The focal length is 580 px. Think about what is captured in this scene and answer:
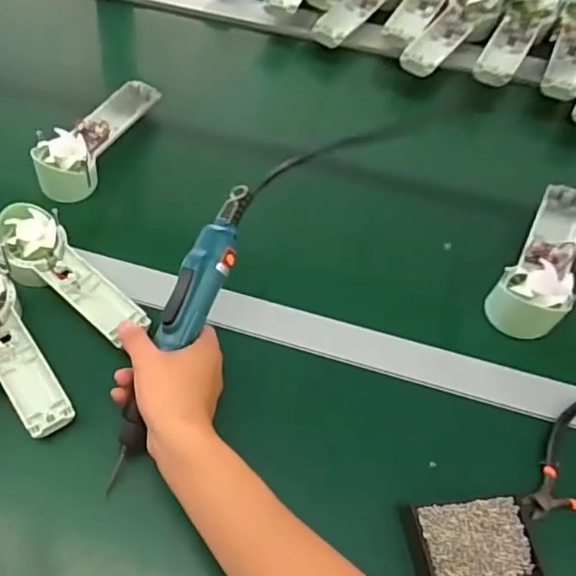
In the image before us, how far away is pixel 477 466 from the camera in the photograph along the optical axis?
20.29 inches

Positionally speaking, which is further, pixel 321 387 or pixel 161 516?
pixel 321 387

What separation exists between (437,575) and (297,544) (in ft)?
0.477

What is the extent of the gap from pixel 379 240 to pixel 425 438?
0.800 ft

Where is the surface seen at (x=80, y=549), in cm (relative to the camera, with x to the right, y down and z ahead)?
(-16.6, 21.2, 42.0)

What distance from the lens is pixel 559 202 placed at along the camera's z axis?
68.6 cm

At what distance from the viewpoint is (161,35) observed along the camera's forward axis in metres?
0.861

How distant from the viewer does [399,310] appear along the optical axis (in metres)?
0.655

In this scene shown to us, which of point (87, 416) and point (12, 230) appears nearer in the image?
point (87, 416)

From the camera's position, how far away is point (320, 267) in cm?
68.4

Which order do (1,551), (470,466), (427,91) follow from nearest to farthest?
(1,551)
(470,466)
(427,91)

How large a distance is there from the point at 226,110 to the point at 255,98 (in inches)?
1.78

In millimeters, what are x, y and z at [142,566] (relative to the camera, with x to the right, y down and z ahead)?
(-114, 221, 418)

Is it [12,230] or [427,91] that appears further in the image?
[427,91]

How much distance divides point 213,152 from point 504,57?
34.3 cm

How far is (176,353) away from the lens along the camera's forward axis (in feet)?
1.480

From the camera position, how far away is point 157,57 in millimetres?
873

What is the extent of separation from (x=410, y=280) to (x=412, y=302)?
2.4cm

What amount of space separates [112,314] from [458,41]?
0.533m

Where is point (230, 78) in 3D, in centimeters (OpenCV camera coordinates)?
(-9.2, -28.6, 88.2)

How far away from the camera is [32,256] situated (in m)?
0.517

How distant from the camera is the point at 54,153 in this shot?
587 mm

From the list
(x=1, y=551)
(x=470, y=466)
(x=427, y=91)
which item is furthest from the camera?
(x=427, y=91)
